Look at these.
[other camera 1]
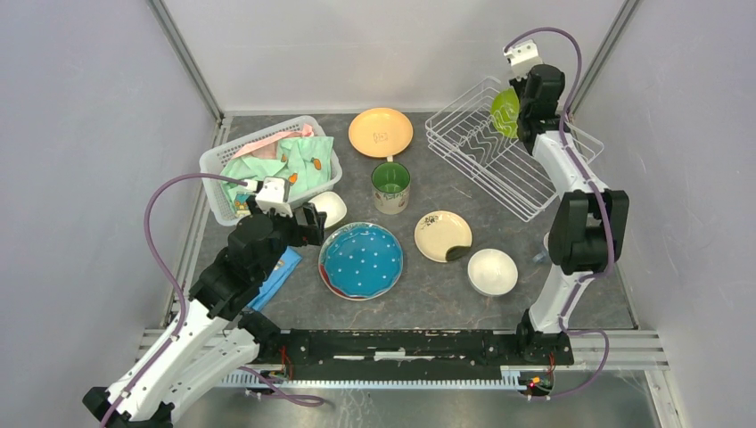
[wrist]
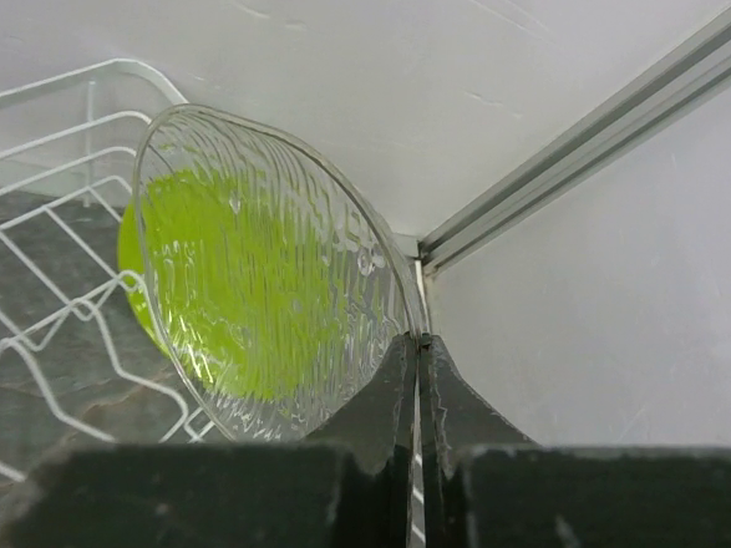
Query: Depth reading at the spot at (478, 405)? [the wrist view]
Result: about 9 cm
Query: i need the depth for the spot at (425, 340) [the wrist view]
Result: about 14 cm
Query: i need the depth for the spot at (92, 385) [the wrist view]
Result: about 35 cm
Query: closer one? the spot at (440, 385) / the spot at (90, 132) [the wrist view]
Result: the spot at (440, 385)
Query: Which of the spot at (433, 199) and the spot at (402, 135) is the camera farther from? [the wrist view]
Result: the spot at (433, 199)
